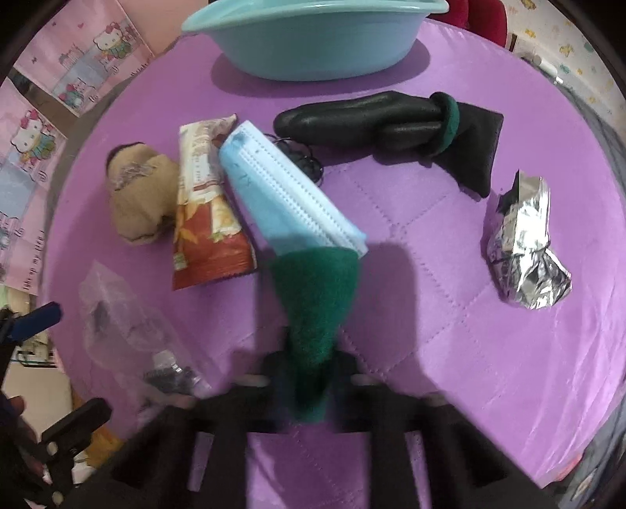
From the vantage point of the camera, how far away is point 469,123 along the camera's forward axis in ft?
0.31

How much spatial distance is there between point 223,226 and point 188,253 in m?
0.03

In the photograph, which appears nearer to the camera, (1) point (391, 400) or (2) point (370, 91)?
(1) point (391, 400)

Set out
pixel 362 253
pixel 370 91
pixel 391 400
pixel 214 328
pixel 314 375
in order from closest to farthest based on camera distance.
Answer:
pixel 391 400 → pixel 314 375 → pixel 362 253 → pixel 214 328 → pixel 370 91

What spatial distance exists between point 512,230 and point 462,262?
37mm

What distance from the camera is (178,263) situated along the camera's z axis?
128 millimetres

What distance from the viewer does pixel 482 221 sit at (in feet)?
0.41

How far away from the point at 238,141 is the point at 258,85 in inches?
5.77

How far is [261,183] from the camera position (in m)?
0.11

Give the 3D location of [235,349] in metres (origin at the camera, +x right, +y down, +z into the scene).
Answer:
(-0.044, 0.046, 0.133)

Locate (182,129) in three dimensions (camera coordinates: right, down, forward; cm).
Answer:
(-11.6, -13.0, 17.0)

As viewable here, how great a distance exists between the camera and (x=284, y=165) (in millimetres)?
107

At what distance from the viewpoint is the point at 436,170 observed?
13.7cm

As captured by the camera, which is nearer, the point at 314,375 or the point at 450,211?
the point at 314,375

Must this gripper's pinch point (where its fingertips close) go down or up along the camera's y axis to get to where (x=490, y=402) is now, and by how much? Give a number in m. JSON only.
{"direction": "down", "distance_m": 0.043}

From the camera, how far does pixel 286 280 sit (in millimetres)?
104

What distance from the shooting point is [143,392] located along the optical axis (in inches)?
5.21

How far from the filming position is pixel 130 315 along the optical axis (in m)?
0.15

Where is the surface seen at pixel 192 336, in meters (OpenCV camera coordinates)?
(-0.075, 0.042, 0.139)

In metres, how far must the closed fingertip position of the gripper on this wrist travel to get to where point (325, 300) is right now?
0.04

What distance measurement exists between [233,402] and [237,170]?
0.344ft

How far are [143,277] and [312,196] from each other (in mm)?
144

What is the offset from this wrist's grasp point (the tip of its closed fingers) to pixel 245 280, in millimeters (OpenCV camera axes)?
(-39, -31, 12)

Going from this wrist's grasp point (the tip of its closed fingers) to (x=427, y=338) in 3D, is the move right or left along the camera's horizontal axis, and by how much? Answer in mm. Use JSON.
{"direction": "right", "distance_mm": 64}

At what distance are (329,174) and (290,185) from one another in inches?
2.07

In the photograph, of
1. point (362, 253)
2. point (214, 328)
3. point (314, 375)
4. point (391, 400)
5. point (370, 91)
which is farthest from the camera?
point (370, 91)

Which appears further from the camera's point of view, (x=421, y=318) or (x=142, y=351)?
(x=142, y=351)
